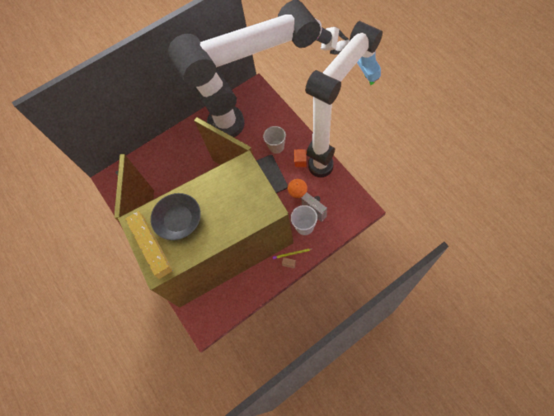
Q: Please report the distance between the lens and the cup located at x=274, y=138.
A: Roughly 1.64m.
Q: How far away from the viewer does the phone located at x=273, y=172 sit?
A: That's 1.59m.
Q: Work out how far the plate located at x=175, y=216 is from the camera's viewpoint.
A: Maybe 1.28m.
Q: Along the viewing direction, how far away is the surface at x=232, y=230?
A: Roughly 1.25m from the viewpoint.
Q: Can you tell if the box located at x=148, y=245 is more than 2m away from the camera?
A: no
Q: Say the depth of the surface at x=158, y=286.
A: Looks like 1.21m.
